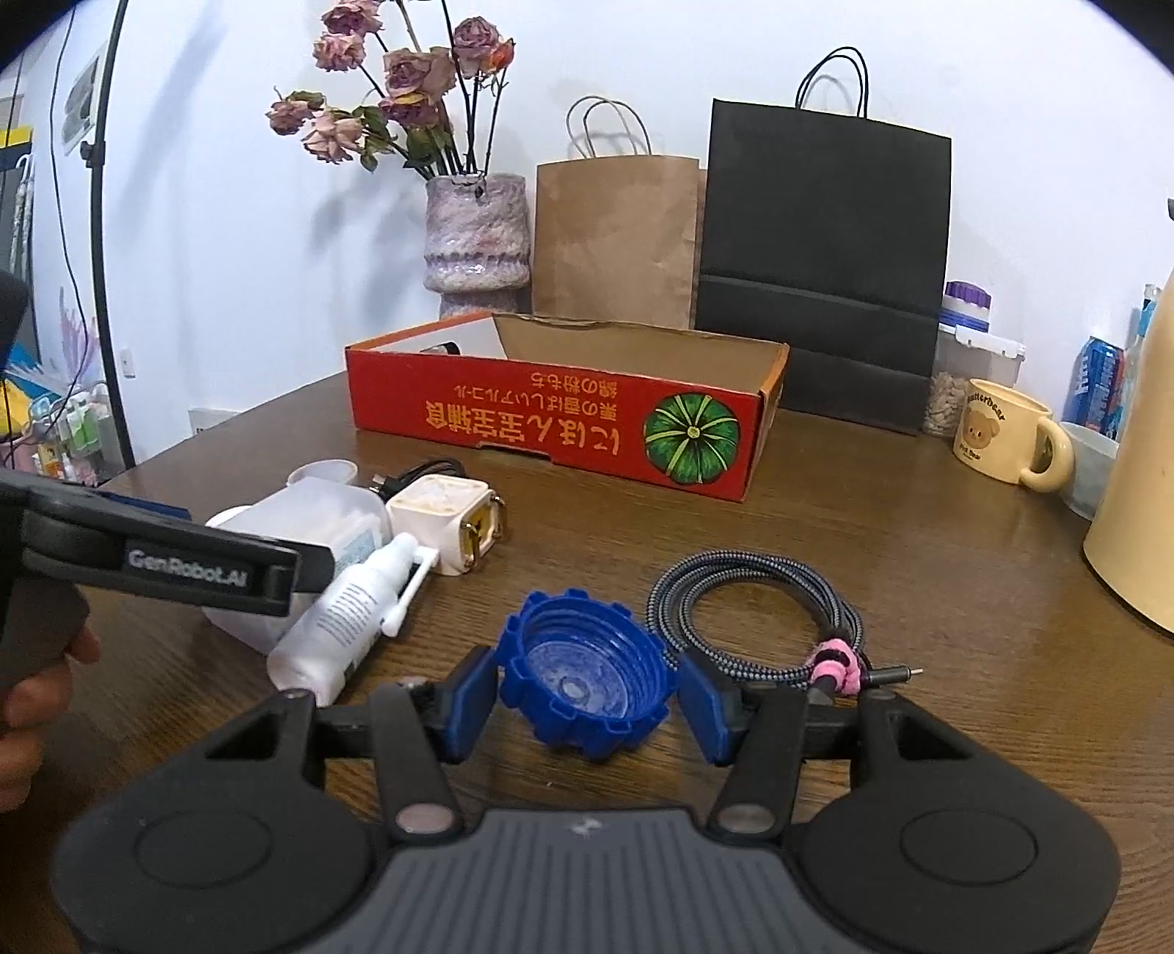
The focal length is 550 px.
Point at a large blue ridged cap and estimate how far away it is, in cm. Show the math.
Position in the image: (588, 677)
Opposite edges: (498, 643), (666, 704)
Size in the image = √((666 - 498)² + (704 - 643)²) = 179 px
Physical size ≈ 4.7 cm
Distance from the camera = focal length × physical size / size in the image = 550 × 4.7 / 179 = 14.4 cm
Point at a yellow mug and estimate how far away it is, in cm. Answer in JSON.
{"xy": [1000, 428], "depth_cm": 39.4}
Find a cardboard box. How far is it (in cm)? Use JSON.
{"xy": [654, 405], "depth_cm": 32.7}
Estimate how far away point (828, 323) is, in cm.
49.0
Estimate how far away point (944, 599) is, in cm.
25.1
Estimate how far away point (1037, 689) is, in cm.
18.5
